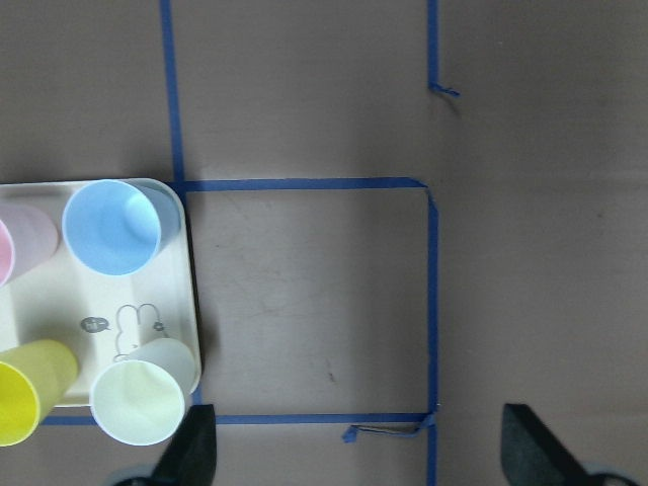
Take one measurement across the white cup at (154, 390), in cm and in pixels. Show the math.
Real span ~ 9.5 cm
Edges: (100, 425), (195, 366)
Apparent span = sqrt((195 - 100)**2 + (425 - 366)**2) = 112 px
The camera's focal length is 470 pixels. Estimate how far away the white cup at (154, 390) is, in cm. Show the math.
Distance = focal length * real span / apparent span = 470 * 9.5 / 112 = 39.9 cm
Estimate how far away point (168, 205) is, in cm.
42.4
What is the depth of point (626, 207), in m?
0.45
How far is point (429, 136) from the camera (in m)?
0.43
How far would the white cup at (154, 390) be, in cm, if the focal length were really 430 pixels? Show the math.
Distance = focal length * real span / apparent span = 430 * 9.5 / 112 = 36.5 cm
